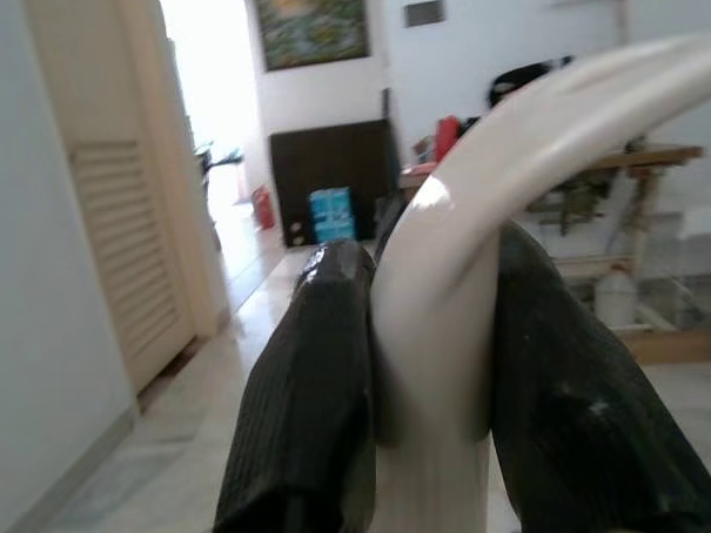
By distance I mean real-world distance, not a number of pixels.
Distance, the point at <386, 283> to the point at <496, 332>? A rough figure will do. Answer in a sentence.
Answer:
That's roughly 2 centimetres.
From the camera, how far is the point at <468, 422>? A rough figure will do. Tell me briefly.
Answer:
8 centimetres.
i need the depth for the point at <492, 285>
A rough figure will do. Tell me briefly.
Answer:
Estimated at 7 centimetres.
